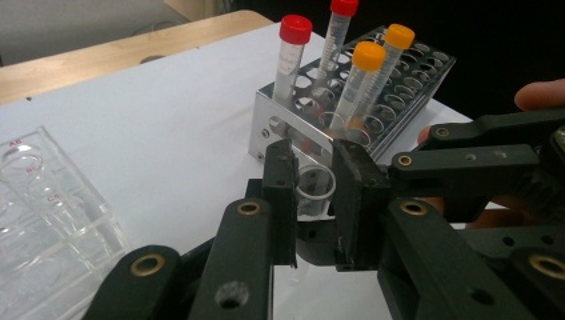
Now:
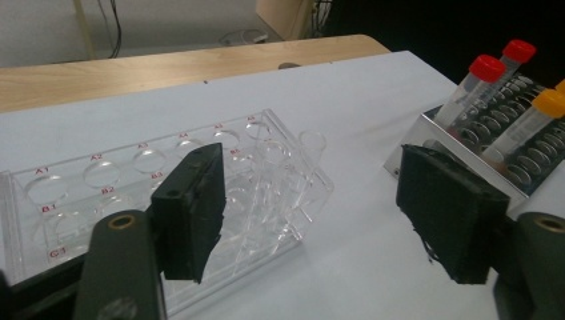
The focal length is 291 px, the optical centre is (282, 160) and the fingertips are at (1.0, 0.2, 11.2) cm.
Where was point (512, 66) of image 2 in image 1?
[341, 21]
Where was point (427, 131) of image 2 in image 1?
[267, 108]
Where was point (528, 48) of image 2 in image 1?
[350, 0]
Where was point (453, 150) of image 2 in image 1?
[292, 123]
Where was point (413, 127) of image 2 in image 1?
[255, 106]
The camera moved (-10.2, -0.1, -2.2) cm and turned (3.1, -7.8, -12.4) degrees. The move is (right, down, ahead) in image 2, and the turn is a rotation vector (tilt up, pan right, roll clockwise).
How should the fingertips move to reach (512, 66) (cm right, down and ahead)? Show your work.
Same point in image 1: (341, 21)
Lens distortion: small
Corrected for the turn = (341, 21) rotated by (-3.1, 7.8, 12.4) degrees = (409, 55)
Shift in x = 409 - 512 = -103 px
Pixels from centre = 409 - 282 = 127 px
Depth = (focal length * move right - pixels from centre * move ahead) / shift = (291 * (-10.2) - 127 * (-2.2)) / (-103) = (-2968.2 - (-279.4)) / (-103) = -2688.8 / (-103) = 26.1 cm
Right of the camera: about 20.9 cm
Down from the camera: about -8.6 cm
Offset = (right, down, depth) - fingertips = (20.9, -8.6, 26.1) - (1.0, 0.2, 11.2) = (19.9, -8.8, 14.9) cm
Would closing now pinch that exact spot? no
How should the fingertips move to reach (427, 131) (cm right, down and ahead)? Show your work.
Same point in image 1: (267, 108)
Lens distortion: small
Corrected for the turn = (267, 108) rotated by (-3.1, 7.8, 12.4) degrees = (316, 126)
Shift in x = 316 - 427 = -111 px
Pixels from centre = 316 - 282 = 34 px
Depth = (focal length * move right - pixels from centre * move ahead) / shift = (291 * (-10.2) - 34 * (-2.2)) / (-111) = (-2968.2 - (-74.8)) / (-111) = -2893.4 / (-111) = 26.1 cm
Right of the camera = (x - centre x) * depth / focal length = (427 - 282) * 26.1 / 291 = 13.0 cm
Down from the camera = (y - centre y) * depth / focal length = (131 - 160) * 26.1 / 291 = -2.6 cm
Offset = (right, down, depth) - fingertips = (13.0, -2.6, 26.1) - (1.0, 0.2, 11.2) = (12.0, -2.8, 14.9) cm
Would closing now pinch that exact spot? no
